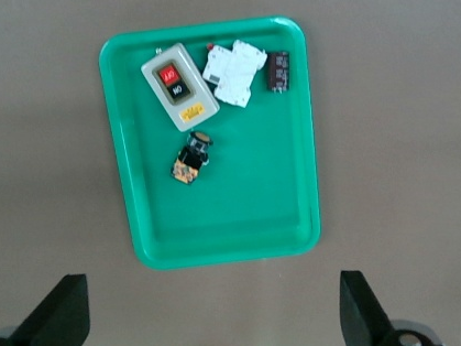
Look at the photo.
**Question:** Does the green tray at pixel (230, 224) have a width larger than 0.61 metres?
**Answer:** nope

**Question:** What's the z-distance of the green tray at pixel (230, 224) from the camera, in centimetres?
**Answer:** 62.3 centimetres.

